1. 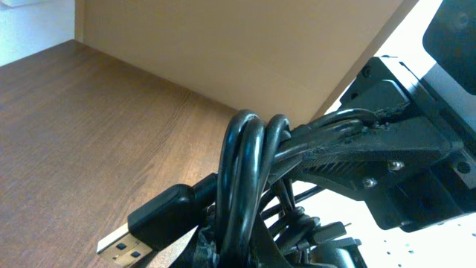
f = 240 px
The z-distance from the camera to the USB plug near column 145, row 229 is 0.112 m.
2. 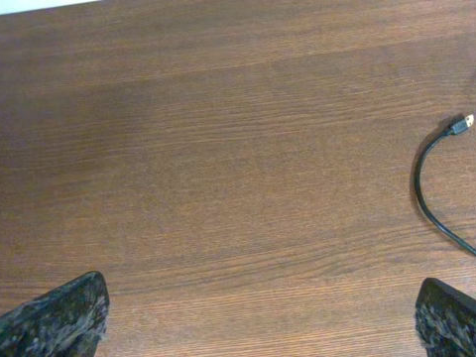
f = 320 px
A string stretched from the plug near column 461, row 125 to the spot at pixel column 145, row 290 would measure 0.405 m.
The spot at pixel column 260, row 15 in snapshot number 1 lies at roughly 0.683 m from the camera.
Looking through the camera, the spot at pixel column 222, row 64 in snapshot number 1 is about 0.777 m away.
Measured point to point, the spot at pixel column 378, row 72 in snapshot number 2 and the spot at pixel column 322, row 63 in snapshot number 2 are 0.072 m apart.
